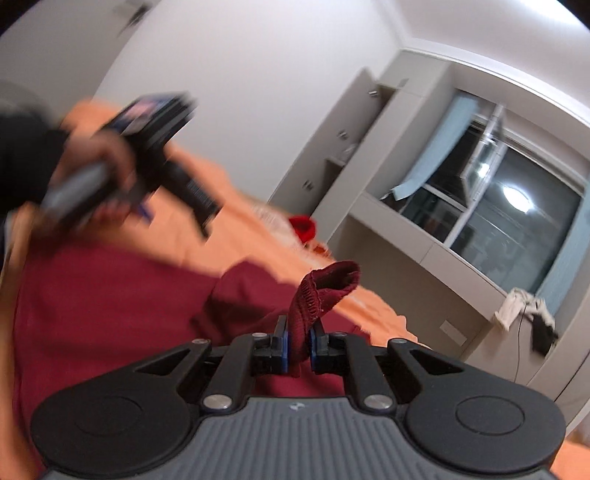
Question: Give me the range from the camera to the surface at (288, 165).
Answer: Close to 2.226 m.

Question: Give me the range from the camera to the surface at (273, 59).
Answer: Close to 1.553 m.

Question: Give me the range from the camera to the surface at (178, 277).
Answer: Close to 0.313 m.

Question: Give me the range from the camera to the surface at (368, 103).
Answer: Close to 2.272 m.

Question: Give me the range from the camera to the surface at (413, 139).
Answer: Close to 2.115 m.

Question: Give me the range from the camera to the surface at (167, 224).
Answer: Close to 0.434 m.

